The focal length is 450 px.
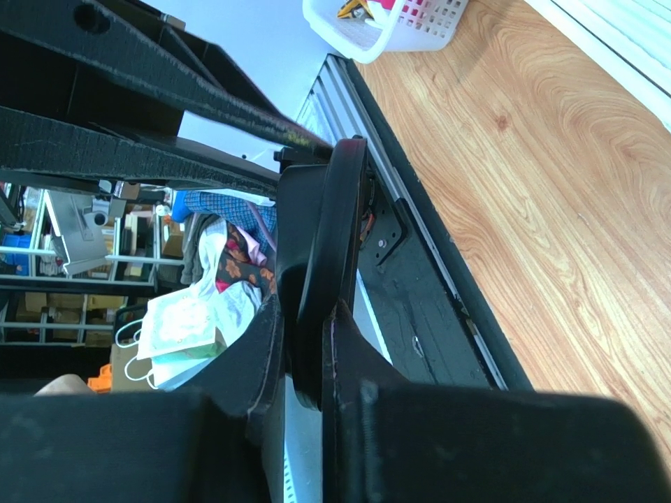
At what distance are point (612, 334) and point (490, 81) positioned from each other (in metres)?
0.269

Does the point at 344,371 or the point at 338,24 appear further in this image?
the point at 338,24

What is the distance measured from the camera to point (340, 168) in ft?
0.403

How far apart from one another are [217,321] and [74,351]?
14.325 feet

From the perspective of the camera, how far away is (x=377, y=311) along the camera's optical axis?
59.0cm

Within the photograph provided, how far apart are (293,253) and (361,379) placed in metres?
0.053

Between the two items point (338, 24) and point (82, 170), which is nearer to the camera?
point (82, 170)

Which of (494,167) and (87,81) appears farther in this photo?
(494,167)

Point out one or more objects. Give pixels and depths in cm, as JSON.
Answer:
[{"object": "black lid", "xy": [325, 242], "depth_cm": 11.7}]

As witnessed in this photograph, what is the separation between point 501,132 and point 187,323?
3.740 feet

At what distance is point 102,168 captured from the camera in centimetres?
13.7

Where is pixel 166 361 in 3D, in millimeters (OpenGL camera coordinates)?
(-528, -344, -1374)

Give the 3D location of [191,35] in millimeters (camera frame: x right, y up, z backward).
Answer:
(-57, 86, -174)

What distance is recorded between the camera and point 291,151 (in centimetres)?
14.9

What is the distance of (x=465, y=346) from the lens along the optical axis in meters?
0.461

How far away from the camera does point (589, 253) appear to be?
364mm

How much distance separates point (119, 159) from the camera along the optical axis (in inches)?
5.42

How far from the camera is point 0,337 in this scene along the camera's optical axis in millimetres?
4120
